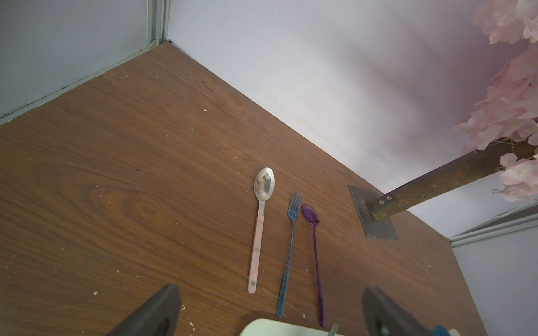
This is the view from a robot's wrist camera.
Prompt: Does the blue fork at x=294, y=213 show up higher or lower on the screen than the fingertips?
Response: higher

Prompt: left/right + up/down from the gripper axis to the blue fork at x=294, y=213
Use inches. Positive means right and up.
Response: [2.1, -5.8]

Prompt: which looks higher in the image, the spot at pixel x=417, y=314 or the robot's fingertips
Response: the robot's fingertips

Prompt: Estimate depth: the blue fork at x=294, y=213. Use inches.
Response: 15.7

